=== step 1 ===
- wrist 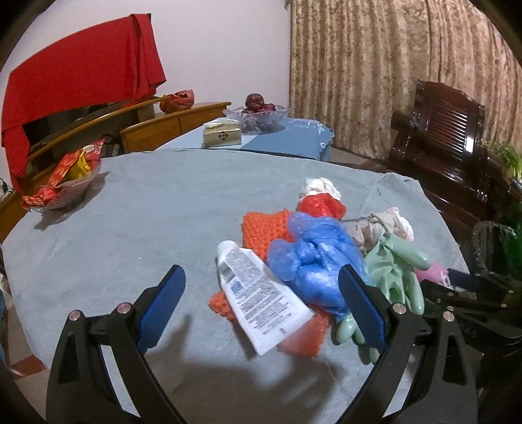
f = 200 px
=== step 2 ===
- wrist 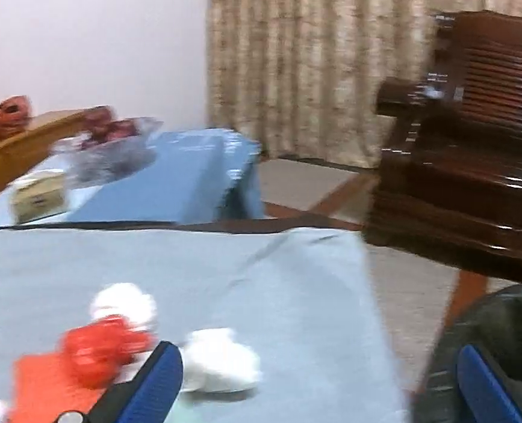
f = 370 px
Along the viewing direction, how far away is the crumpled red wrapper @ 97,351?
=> 247 mm
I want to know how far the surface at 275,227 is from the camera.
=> 499 mm
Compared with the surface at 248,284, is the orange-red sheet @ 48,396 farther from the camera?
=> No
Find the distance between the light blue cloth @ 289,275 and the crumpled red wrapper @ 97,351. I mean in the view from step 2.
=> 210 mm
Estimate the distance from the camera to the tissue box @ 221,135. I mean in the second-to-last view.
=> 564 mm
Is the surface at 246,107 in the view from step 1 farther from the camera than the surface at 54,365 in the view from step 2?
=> Yes
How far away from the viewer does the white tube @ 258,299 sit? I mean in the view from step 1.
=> 147 mm
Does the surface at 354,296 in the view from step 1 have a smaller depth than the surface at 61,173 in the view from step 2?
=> Yes
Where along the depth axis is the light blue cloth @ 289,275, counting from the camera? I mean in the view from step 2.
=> 383 mm
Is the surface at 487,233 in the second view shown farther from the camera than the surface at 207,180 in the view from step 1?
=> Yes
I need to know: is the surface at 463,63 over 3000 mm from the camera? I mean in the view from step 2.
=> No
